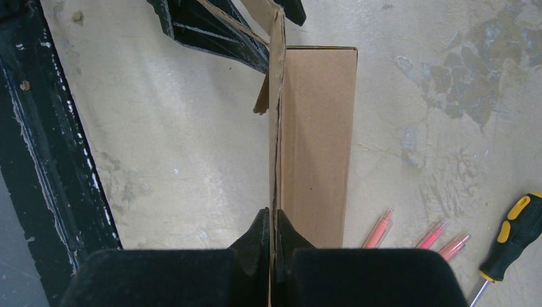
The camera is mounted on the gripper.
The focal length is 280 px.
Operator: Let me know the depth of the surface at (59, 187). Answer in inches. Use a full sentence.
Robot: The z-distance from the camera to the surface at (59, 187) is 13 in.
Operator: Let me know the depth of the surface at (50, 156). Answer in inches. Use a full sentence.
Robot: The z-distance from the camera to the surface at (50, 156) is 13 in.
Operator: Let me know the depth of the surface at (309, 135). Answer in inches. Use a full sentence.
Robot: The z-distance from the camera to the surface at (309, 135) is 8 in.
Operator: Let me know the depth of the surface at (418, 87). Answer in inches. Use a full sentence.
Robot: The z-distance from the camera to the surface at (418, 87) is 11 in.
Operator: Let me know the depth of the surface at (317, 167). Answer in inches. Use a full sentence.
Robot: The z-distance from the camera to the surface at (317, 167) is 8 in.
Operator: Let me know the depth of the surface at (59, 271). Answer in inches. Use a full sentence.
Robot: The z-distance from the camera to the surface at (59, 271) is 13 in.
